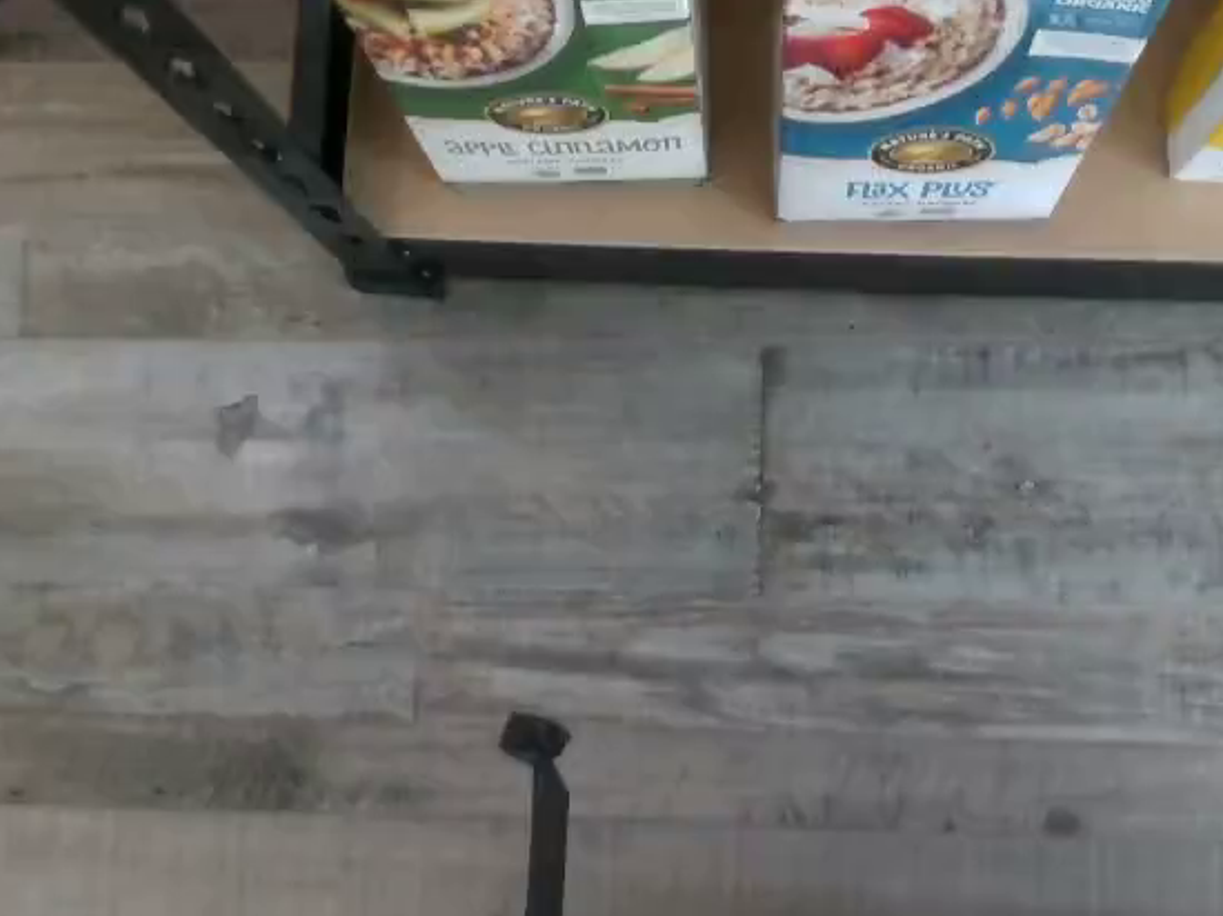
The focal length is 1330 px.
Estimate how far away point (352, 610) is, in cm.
70.5
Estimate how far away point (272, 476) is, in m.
0.713
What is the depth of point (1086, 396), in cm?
69.3
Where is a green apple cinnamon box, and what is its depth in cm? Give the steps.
Position in the image: (519, 85)
Opposite edges: (390, 86), (701, 86)
Span in pixels = 701 - 390 = 311 px
Actual span ~ 12.2 cm
Distance from the camera = focal length * actual span / span in pixels = 1330 * 12.2 / 311 = 52.2 cm
